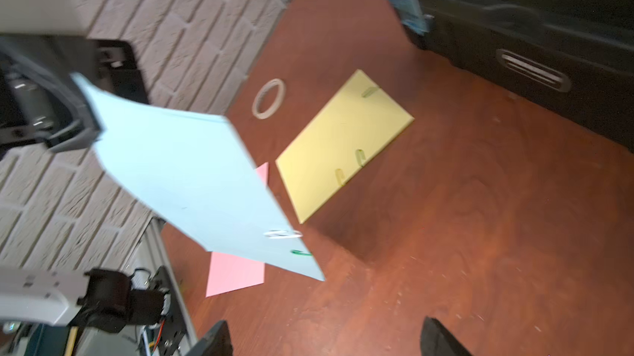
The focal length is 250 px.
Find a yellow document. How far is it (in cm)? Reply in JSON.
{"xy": [361, 119], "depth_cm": 36.6}
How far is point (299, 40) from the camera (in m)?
0.547
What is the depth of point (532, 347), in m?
0.191
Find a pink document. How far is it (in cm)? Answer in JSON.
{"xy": [234, 273], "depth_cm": 42.8}
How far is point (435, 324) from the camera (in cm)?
8.6
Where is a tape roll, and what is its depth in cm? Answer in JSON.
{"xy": [276, 82], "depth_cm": 54.2}
